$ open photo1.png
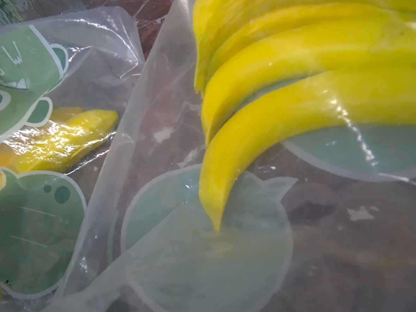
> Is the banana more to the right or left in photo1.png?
right
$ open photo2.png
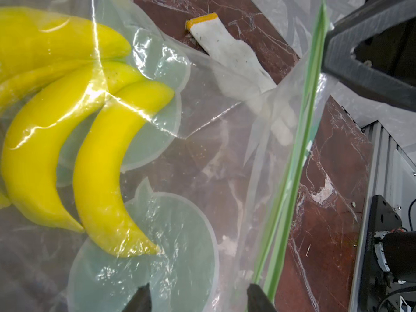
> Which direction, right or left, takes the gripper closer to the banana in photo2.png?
left
